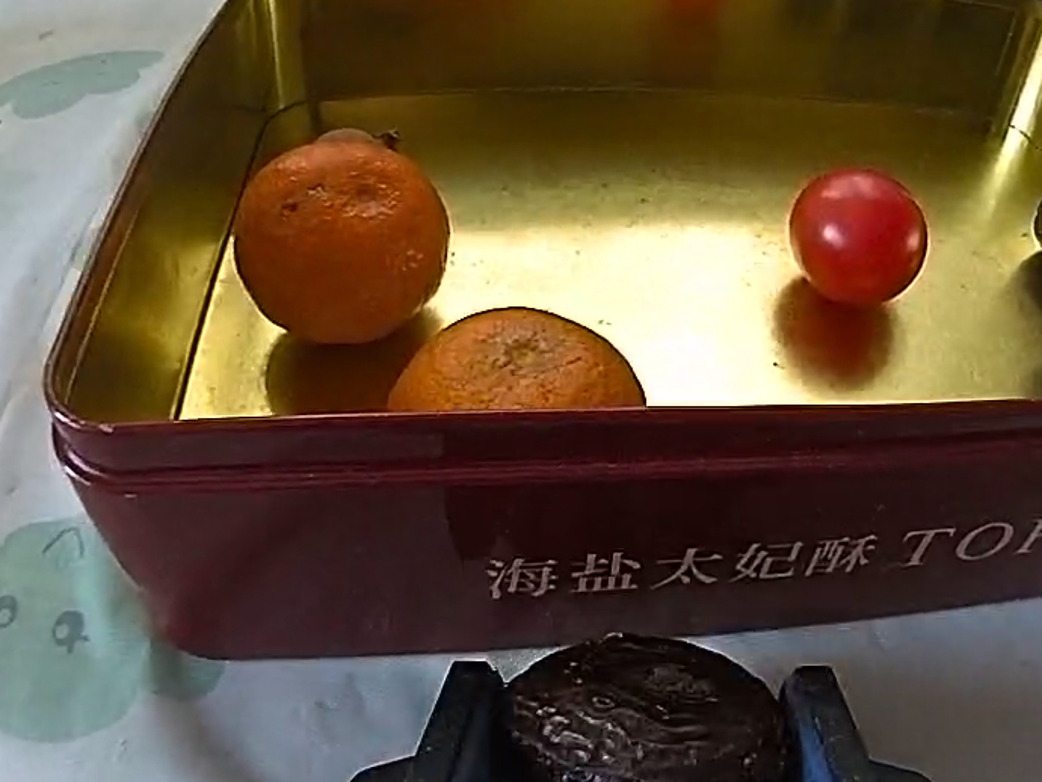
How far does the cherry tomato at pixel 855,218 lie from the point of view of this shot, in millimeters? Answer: Maybe 187 mm.
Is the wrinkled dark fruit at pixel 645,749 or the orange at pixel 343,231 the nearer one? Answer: That's the wrinkled dark fruit.
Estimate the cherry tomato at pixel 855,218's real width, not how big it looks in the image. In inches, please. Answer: 1.2 in, roughly.
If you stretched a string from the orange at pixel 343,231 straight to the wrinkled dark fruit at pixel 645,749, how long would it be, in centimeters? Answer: About 10.5 cm, straight-line.
